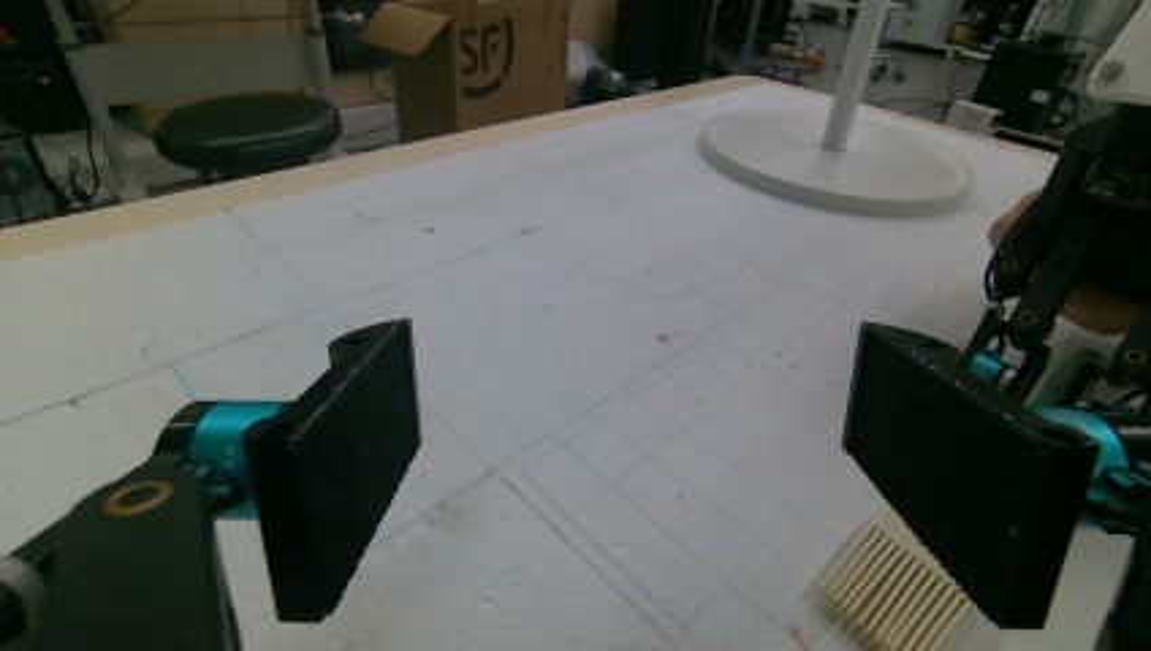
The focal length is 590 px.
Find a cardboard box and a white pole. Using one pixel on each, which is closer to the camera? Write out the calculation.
Cardboard box: pixel (476, 50), depth ≈ 165.4 cm
White pole: pixel (840, 123), depth ≈ 45.7 cm
Depths: 45.7 < 165.4
Closer: white pole
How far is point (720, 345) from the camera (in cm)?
26.8
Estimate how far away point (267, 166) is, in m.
1.01
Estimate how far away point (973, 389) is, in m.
0.07
